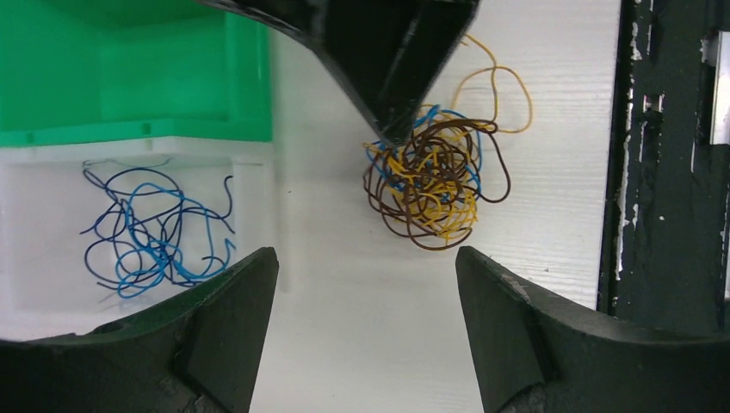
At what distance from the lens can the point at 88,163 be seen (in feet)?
0.999

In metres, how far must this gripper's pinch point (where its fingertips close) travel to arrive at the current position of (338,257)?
0.139

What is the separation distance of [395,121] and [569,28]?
0.531 ft

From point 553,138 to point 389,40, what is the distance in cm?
16.1

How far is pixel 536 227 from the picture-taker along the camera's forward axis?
0.256m

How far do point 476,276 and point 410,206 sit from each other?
0.121 metres

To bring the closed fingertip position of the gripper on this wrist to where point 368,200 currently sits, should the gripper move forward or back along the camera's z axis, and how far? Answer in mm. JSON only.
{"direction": "forward", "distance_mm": 129}

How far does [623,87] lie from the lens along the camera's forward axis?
24.2cm

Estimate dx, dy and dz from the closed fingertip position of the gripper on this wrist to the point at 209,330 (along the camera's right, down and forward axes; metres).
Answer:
(-0.036, 0.010, -0.063)

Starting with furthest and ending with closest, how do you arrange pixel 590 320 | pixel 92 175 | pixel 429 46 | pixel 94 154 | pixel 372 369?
1. pixel 92 175
2. pixel 372 369
3. pixel 94 154
4. pixel 429 46
5. pixel 590 320

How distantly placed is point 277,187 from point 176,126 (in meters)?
0.088

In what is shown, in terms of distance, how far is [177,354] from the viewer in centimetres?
7.2

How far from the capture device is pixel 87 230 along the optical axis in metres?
0.302

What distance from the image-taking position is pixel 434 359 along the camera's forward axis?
27.3 centimetres

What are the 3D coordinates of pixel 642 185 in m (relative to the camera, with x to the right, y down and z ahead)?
(0.178, -0.015, 0.241)

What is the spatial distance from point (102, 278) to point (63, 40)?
0.193m

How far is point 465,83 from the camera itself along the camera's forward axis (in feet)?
0.858

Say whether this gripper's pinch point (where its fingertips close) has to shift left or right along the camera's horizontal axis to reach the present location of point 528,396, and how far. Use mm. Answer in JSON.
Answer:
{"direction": "right", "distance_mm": 37}

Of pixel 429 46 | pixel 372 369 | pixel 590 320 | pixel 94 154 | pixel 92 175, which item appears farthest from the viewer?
pixel 92 175

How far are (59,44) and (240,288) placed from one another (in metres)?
0.307

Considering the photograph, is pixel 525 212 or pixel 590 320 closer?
pixel 590 320

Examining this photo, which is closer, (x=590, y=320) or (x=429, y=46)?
(x=590, y=320)

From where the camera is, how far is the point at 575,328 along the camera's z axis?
70 mm

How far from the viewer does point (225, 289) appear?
9.8 cm

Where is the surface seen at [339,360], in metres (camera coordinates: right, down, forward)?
(-0.024, 0.118, 0.288)

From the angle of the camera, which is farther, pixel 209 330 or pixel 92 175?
pixel 92 175

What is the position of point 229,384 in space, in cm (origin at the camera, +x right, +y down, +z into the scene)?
(-3.8, 4.7, 9.8)
